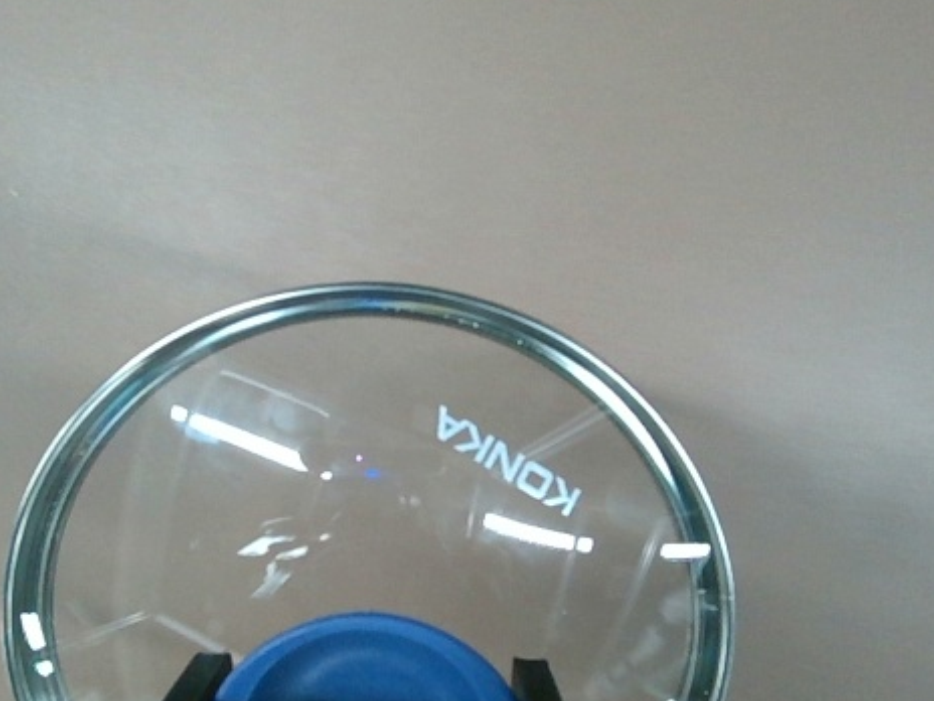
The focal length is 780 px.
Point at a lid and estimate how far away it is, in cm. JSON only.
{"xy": [415, 452], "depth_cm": 33.2}
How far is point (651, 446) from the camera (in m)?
0.186
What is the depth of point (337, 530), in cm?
33.8
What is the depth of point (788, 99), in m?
0.323
